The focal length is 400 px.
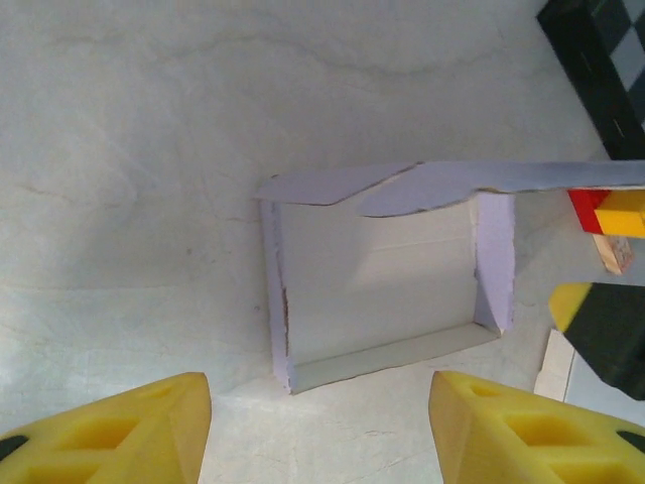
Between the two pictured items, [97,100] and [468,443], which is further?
[97,100]

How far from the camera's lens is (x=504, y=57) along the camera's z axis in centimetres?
34.0

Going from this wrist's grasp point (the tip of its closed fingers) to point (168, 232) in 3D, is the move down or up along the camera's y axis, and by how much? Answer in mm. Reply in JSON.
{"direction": "up", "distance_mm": 42}

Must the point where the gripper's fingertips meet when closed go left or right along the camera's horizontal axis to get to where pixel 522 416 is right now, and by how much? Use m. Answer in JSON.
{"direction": "right", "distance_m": 0.036}

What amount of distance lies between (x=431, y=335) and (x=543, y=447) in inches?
11.58

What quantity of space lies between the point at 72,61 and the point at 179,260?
12.4 cm

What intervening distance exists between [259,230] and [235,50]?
11.4 cm

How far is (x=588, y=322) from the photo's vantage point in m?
0.23

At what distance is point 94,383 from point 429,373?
262 millimetres

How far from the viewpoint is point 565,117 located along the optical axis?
0.38 meters

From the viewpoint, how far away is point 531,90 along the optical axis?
0.36m

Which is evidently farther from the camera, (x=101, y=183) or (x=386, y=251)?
(x=386, y=251)

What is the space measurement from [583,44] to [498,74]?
8.0cm

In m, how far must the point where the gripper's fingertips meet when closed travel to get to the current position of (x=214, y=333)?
0.19

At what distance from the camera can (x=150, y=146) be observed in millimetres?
233

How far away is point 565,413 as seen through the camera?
6.9cm

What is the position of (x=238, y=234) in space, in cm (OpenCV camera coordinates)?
(-5.2, -0.6, 26.2)

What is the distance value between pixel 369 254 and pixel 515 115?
192mm

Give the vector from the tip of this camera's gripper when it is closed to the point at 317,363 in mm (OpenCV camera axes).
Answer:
(0, 56, 207)

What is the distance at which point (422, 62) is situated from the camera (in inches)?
12.03

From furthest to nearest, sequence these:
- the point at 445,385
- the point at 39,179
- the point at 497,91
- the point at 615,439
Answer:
the point at 497,91, the point at 39,179, the point at 445,385, the point at 615,439

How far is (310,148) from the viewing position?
0.905ft

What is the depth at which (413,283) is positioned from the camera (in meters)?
0.33

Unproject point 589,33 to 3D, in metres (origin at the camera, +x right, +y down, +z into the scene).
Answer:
(0.230, -0.177, 0.331)

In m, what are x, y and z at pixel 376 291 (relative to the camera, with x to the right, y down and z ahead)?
(0.047, 0.038, 0.314)

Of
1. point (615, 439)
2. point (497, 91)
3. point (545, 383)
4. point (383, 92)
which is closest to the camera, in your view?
point (615, 439)
